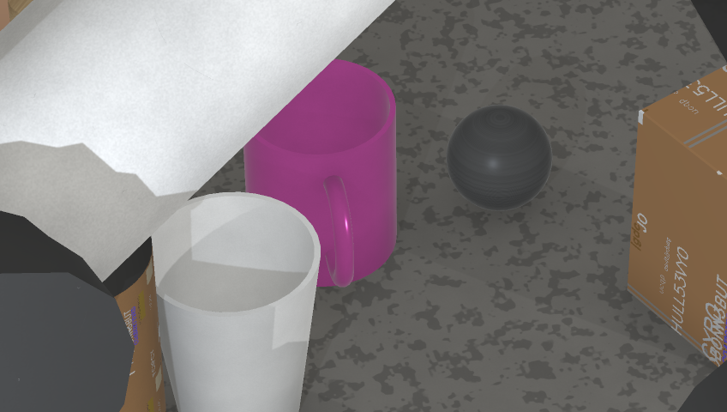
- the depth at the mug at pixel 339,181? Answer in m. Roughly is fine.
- 1.5 m
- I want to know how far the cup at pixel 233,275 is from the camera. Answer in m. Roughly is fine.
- 1.5 m
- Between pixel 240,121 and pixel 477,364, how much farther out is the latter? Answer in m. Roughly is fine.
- 0.7 m
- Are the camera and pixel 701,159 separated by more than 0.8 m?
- Yes
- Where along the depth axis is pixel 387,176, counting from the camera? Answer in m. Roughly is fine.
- 1.5 m
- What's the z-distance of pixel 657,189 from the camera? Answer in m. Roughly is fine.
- 1.5 m
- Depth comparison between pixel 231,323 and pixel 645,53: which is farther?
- Pixel 645,53
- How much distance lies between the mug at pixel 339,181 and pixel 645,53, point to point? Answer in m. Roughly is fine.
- 0.3 m
